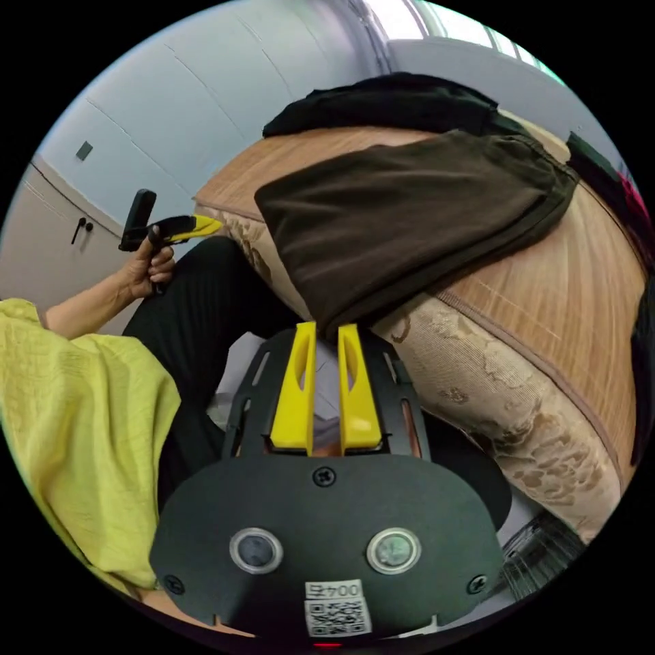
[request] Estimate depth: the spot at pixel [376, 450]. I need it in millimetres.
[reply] 60 millimetres
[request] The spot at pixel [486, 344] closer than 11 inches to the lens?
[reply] yes
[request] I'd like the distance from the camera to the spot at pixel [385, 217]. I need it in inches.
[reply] 7.6 inches
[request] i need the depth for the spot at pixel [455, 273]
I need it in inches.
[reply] 6.5 inches
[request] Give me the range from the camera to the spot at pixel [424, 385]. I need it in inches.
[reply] 7.6 inches
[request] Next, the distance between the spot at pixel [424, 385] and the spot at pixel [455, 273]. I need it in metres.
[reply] 0.126 metres
